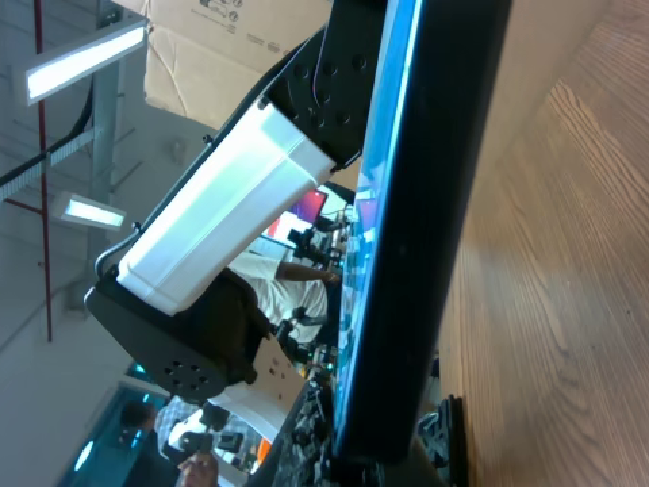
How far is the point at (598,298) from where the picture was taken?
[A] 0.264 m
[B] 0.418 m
[B]
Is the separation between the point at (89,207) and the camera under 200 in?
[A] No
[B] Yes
[B]
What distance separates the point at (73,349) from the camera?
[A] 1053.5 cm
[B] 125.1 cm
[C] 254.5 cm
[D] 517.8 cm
[D]
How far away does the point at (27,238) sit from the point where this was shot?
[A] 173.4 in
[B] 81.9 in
[A]
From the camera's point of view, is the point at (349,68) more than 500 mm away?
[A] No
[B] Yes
[A]
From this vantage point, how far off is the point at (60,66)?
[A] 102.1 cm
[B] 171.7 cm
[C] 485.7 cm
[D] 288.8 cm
[D]
